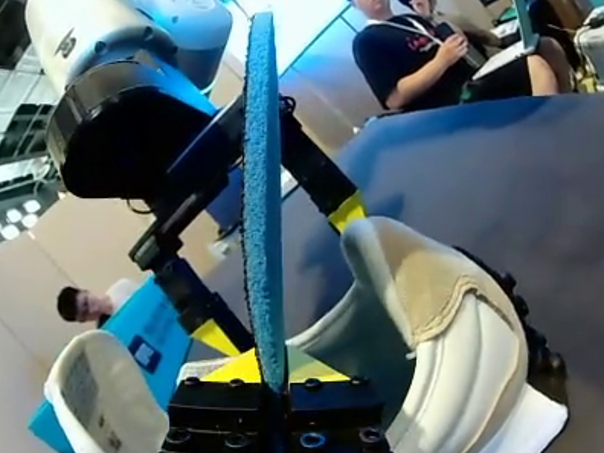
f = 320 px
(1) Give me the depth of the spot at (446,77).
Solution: 41.7 in.
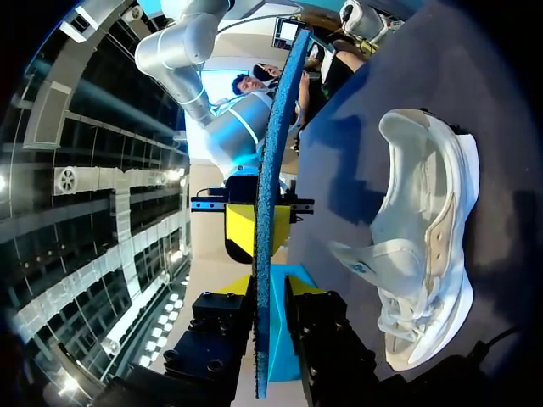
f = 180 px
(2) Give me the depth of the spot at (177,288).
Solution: 222.9 in.
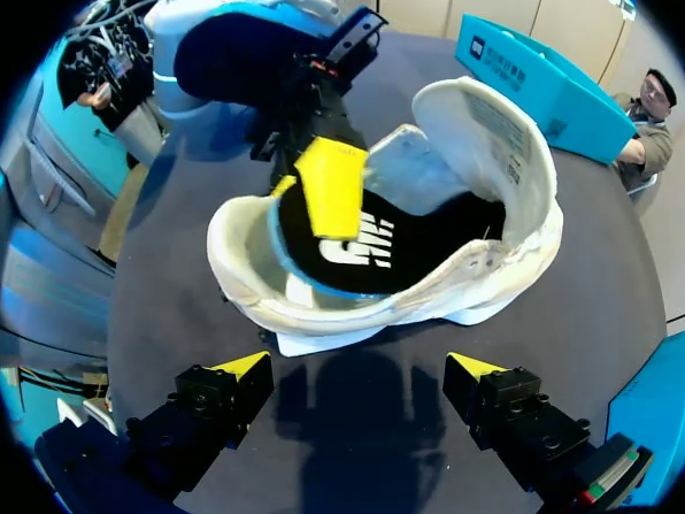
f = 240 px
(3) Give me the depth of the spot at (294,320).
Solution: 4.2 in.
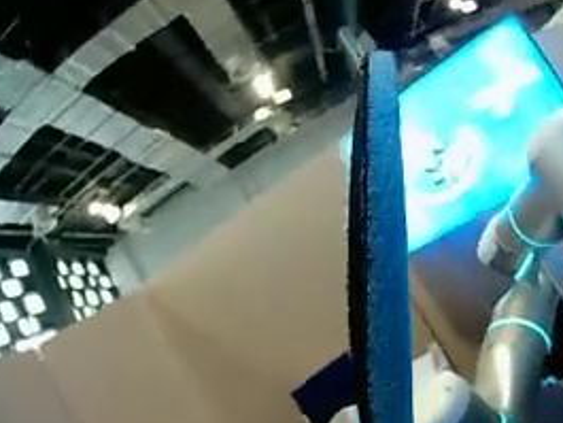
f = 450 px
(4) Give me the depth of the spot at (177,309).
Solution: 109.8 in.
